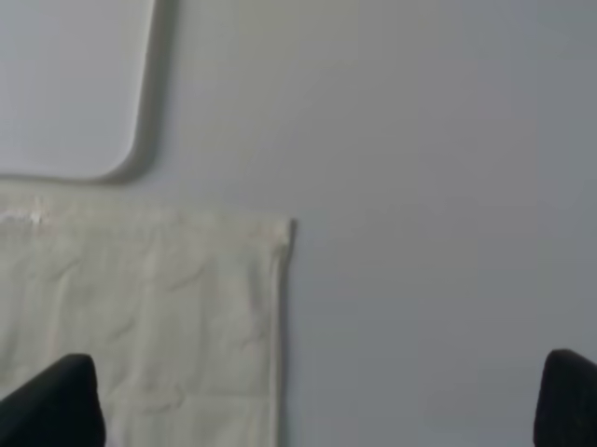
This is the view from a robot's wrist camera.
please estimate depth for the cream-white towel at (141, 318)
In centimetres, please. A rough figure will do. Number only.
41
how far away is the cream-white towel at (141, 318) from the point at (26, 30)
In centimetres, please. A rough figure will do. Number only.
26
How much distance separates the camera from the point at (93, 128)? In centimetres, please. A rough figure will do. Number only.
46
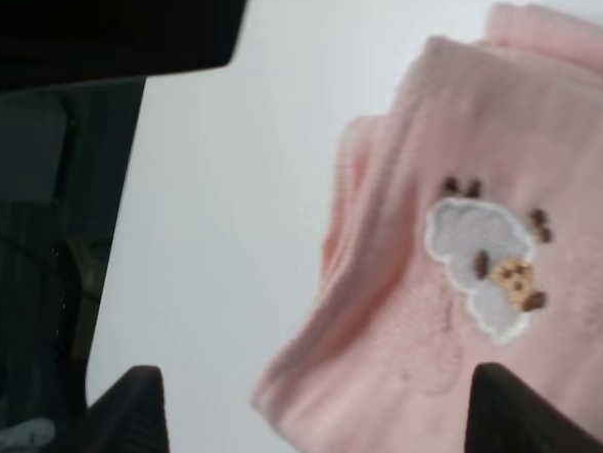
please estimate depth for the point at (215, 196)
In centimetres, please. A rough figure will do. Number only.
33
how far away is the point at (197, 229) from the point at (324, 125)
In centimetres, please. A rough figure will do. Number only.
12
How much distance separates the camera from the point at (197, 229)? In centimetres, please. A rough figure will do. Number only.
34
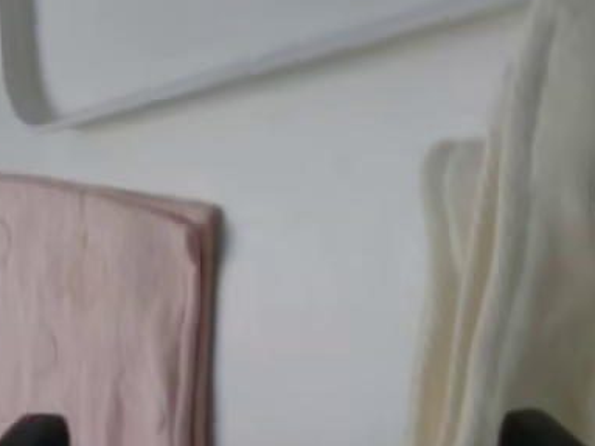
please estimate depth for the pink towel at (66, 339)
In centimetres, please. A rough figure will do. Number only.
38
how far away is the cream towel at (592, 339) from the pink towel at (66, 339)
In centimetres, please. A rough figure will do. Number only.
23
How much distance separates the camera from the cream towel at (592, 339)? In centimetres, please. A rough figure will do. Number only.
21
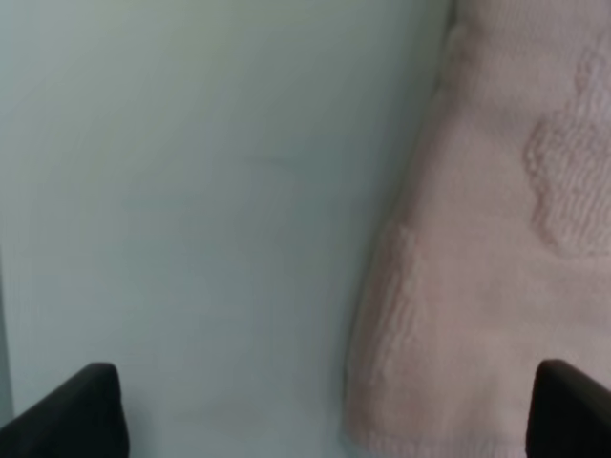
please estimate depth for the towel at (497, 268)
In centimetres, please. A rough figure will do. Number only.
13
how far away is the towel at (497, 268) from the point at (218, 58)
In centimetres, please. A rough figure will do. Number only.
7
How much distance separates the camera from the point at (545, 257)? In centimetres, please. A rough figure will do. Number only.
13
